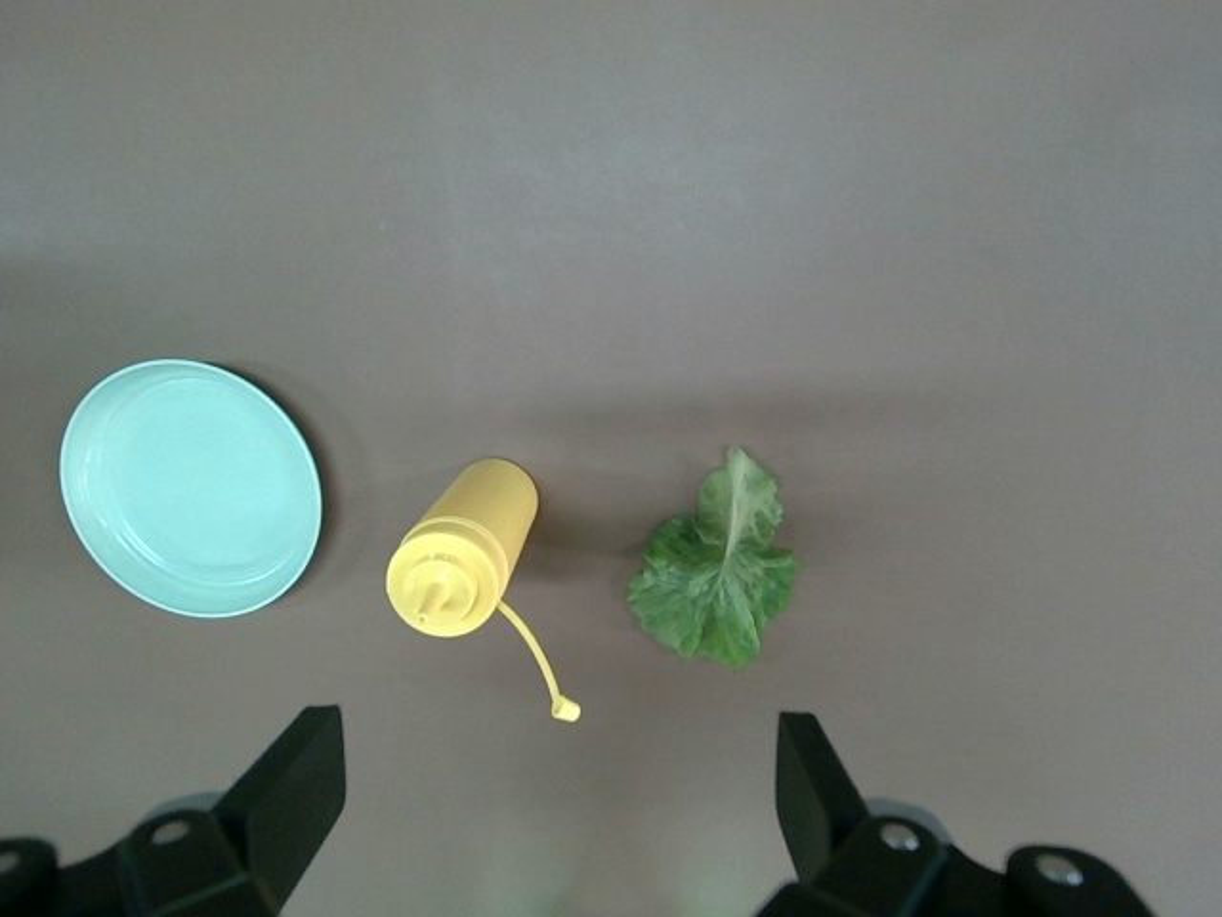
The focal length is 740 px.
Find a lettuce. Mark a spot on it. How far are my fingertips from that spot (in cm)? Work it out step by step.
Where the fingertips would meet: at (567, 730), depth: about 16.4 cm
Lettuce: at (716, 570), depth: about 54.6 cm
Ahead = object depth - fingertip depth = 54.6 - 16.4 = 38.2 cm
Right of the fingertips: about 8.5 cm
Down from the fingertips: about 2.0 cm
Total distance = sqrt(ahead^2 + right^2 + down^2) = sqrt(38.2^2 + 8.5^2 + 2.0^2) = 39.2 cm
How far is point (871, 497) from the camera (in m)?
0.54
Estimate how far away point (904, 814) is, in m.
0.61
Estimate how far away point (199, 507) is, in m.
0.57
